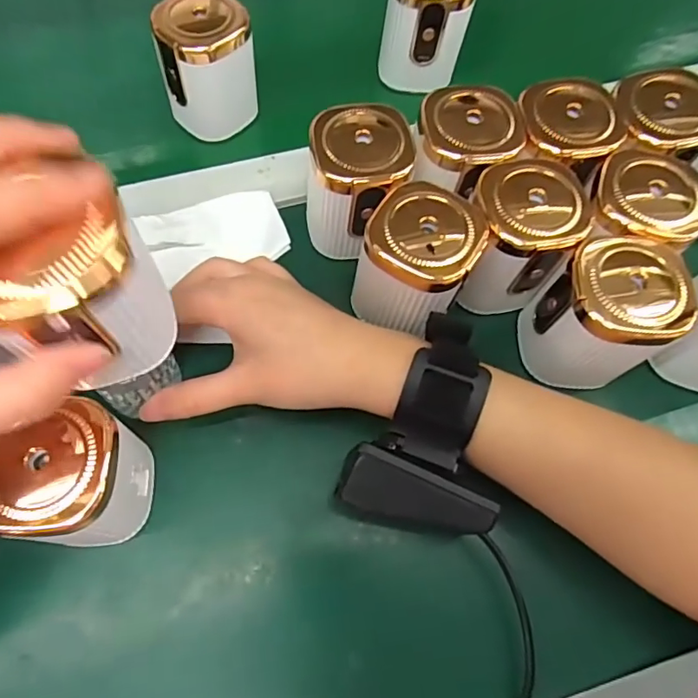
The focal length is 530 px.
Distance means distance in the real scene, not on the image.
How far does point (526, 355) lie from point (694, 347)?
0.261 ft

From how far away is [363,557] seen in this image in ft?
0.879

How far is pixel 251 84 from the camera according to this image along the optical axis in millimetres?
346

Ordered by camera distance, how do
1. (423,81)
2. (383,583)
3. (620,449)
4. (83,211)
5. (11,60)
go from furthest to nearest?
(11,60) > (423,81) > (383,583) > (620,449) > (83,211)

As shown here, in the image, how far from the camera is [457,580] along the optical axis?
263mm

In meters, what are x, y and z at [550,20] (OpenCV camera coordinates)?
(0.418, -0.692, 1.137)

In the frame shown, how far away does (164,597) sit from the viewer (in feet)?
0.807

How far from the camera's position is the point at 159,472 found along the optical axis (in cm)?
26.7

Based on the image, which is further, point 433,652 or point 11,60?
point 11,60

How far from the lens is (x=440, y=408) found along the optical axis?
0.794 feet

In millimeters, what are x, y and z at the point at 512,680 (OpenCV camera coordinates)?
(73, 150, 252)

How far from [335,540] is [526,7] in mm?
1271

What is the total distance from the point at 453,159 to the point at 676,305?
126mm

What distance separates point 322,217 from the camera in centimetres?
32.2

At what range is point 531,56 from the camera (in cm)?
120.8

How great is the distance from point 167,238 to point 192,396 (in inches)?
4.52

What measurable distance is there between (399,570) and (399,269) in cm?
14.8

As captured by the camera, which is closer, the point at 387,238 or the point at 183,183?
the point at 387,238

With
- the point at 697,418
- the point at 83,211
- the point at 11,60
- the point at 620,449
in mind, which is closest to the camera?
the point at 83,211

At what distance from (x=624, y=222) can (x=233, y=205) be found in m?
0.219

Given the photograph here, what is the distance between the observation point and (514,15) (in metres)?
1.178

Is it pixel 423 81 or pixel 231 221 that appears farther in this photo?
pixel 423 81

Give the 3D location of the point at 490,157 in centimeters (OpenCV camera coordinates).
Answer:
(7.3, -10.0, 28.1)
